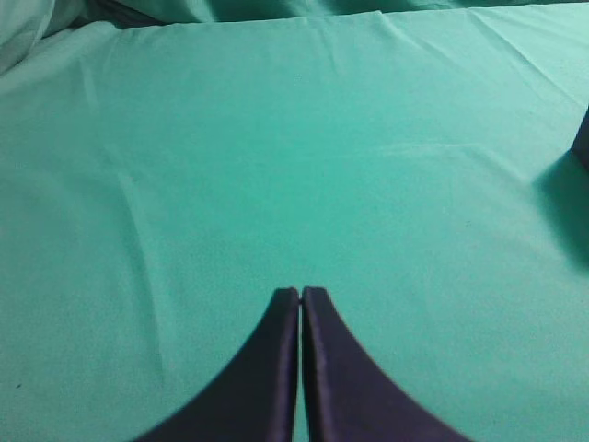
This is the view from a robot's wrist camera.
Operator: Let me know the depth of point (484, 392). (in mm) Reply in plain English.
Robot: It's 235 mm away.
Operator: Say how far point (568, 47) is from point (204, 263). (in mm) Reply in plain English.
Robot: Estimated: 493 mm.
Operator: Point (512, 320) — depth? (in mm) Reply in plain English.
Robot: 266 mm or so.
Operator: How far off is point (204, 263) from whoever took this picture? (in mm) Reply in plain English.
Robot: Around 310 mm.
